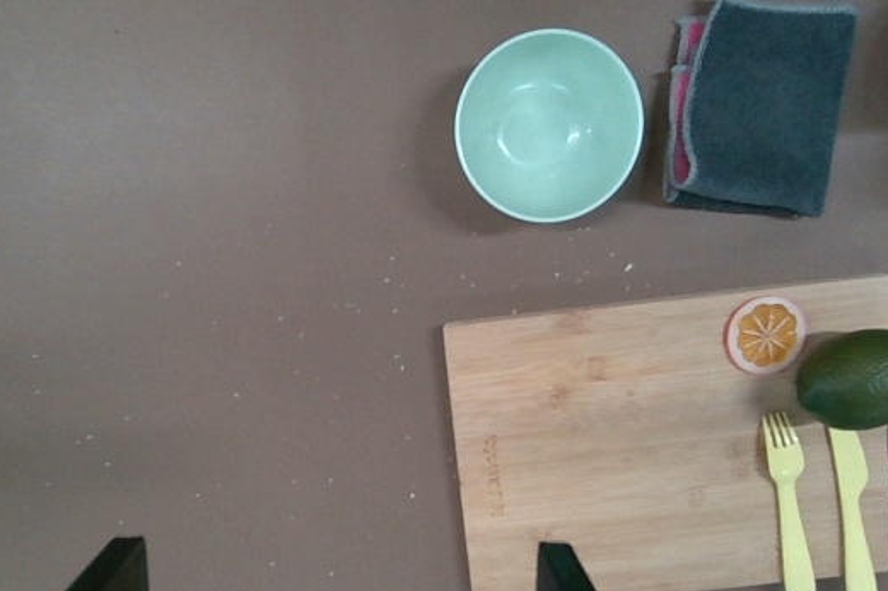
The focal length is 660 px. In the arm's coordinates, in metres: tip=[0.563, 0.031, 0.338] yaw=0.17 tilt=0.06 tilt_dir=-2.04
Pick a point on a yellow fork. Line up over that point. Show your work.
Yellow fork: at (781, 438)
Spot straight below the gripper: (389, 322)
Error right in the picture ≈ 0.292 m
Error up in the picture ≈ -0.085 m
Picture right, in the arm's axes = (cos(yaw), sin(yaw)) = (cos(0.17), sin(0.17)) = (0.986, 0.169)
Picture up, in the arm's axes = (-sin(yaw), cos(yaw)) = (-0.169, 0.986)
Move = error right × picture right + error up × picture up = 0.292 × (0.986, 0.169) + (-0.085) × (-0.169, 0.986) = (0.302, -0.034) m
Goal = tip + move = (0.563, 0.031) + (0.302, -0.034) = (0.865, -0.003) m
Distance to move = √(0.302² + (-0.034)²) = 0.304 m
Lined up before the move (within 0.02 m)? 0.304 ≥ 0.02, so no
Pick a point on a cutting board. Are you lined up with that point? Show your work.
Cutting board: at (605, 421)
Spot straight below the gripper: (389, 322)
Error right in the picture ≈ 0.163 m
Error up in the picture ≈ -0.074 m
Picture right, in the arm's axes = (cos(yaw), sin(yaw)) = (cos(0.17), sin(0.17)) = (0.986, 0.169)
Picture up, in the arm's axes = (-sin(yaw), cos(yaw)) = (-0.169, 0.986)
Move = error right × picture right + error up × picture up = 0.163 × (0.986, 0.169) + (-0.074) × (-0.169, 0.986) = (0.173, -0.045) m
Goal = tip + move = (0.563, 0.031) + (0.173, -0.045) = (0.736, -0.014) m
Distance to move = √(0.173² + (-0.045)²) = 0.179 m
Lined up (within 0.02 m)? 0.179 ≥ 0.02, so no
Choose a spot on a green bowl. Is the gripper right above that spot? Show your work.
Green bowl: at (549, 110)
Spot straight below the gripper: (389, 322)
Error right in the picture ≈ 0.112 m
Error up in the picture ≈ 0.151 m
Picture right, in the arm's axes = (cos(yaw), sin(yaw)) = (cos(0.17), sin(0.17)) = (0.986, 0.169)
Picture up, in the arm's axes = (-sin(yaw), cos(yaw)) = (-0.169, 0.986)
Move = error right × picture right + error up × picture up = 0.112 × (0.986, 0.169) + 0.151 × (-0.169, 0.986) = (0.085, 0.168) m
Goal = tip + move = (0.563, 0.031) + (0.085, 0.168) = (0.648, 0.199) m
Distance to move = √(0.085² + 0.168²) = 0.188 m
Lined up (within 0.02 m)? 0.188 ≥ 0.02, so no
